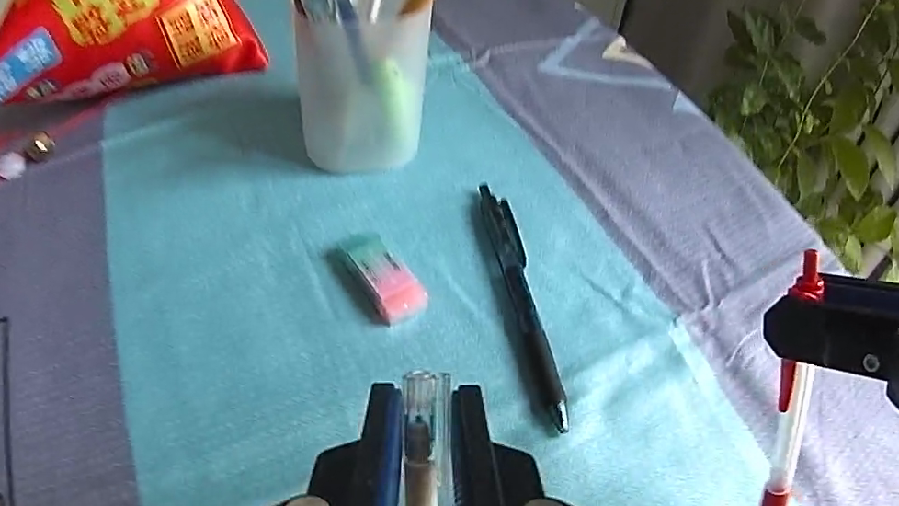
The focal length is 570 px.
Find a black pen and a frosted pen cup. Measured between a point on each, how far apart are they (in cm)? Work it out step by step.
Black pen: pixel (499, 222), depth ~ 28.1 cm
Frosted pen cup: pixel (361, 73), depth ~ 25.7 cm
Gap in the image plane ~ 9.7 cm
Depth gap = 28.1 - 25.7 = 2.4 cm
Total distance = sqrt(gap in the image plane**2 + depth gap**2) = sqrt(9.7**2 + 2.4**2) = 10.0 cm
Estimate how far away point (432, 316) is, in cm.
25.2
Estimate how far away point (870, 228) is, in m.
0.544
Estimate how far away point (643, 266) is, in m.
0.280
